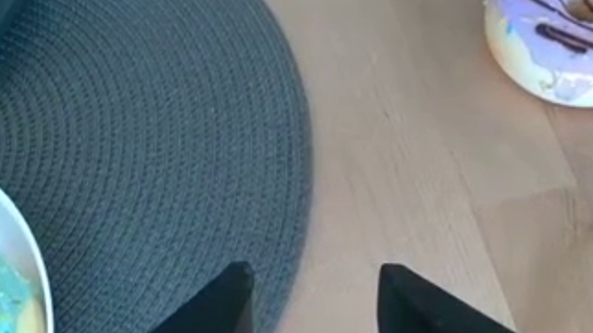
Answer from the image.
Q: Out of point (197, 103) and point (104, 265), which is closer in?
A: Point (104, 265).
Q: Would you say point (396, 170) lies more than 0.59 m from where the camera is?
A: No.
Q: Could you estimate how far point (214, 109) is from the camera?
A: About 0.278 m.
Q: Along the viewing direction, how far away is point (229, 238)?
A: About 0.248 m.
